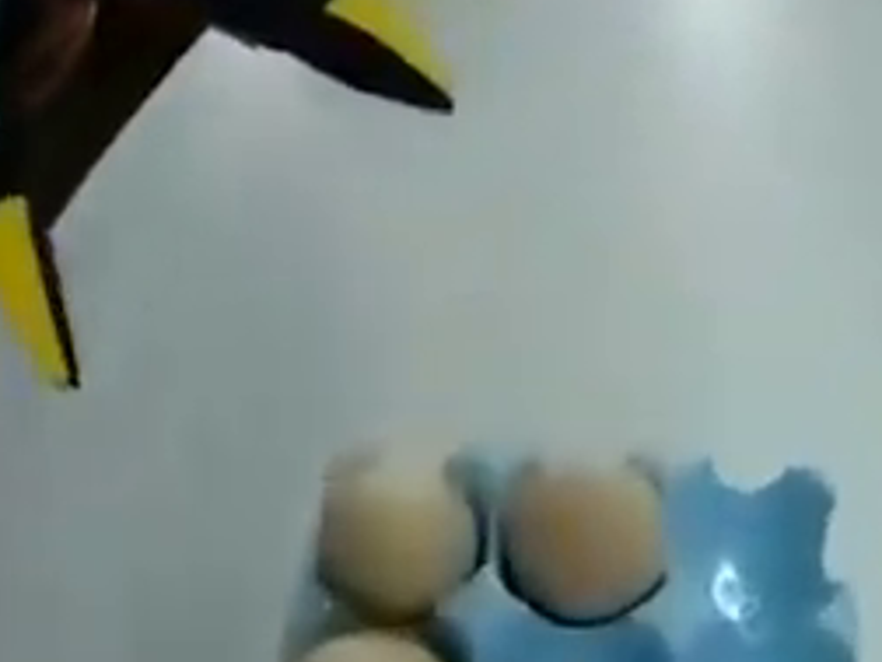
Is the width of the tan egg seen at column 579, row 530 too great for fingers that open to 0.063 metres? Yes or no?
no

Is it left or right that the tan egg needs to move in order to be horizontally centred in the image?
left

